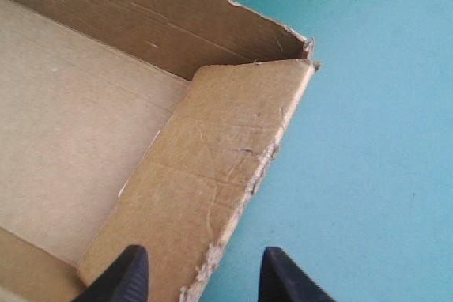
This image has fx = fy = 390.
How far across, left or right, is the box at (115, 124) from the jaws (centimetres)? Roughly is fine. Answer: Left: 7 cm
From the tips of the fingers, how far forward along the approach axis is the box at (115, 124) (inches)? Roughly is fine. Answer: Approximately 8 in
